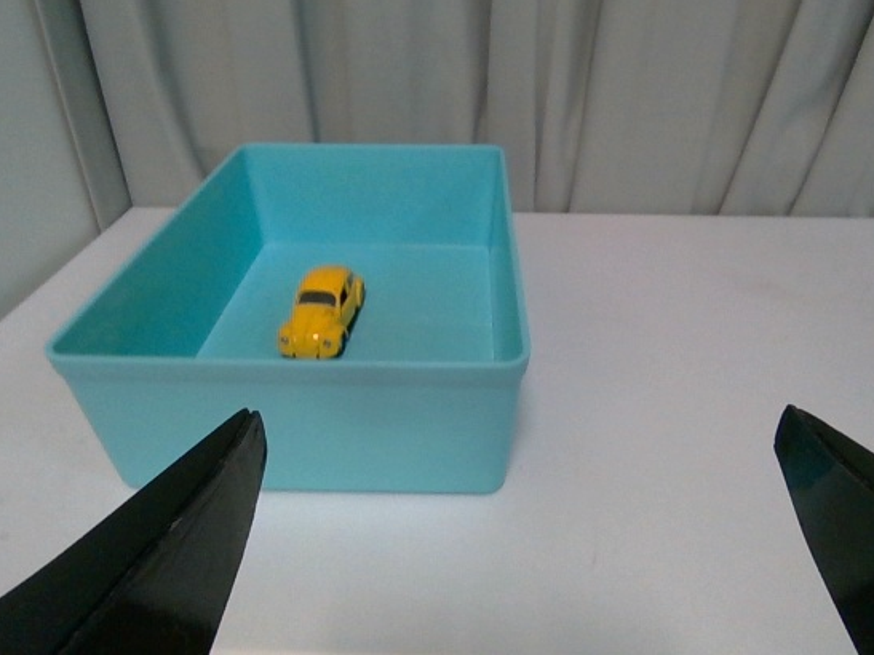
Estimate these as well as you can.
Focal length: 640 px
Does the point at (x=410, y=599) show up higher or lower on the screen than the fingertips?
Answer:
lower
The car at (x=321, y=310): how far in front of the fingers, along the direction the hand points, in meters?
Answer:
0.310 meters
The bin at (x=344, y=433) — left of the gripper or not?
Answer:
yes
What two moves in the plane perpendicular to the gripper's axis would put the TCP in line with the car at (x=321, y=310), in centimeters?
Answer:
left 10.3 centimeters, down 17.9 centimeters
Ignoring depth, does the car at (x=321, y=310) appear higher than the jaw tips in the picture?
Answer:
yes
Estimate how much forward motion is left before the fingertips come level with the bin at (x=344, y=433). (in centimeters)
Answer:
17.8 centimeters
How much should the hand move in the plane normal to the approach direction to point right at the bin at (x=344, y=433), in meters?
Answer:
left 0.067 meters, down 0.172 meters
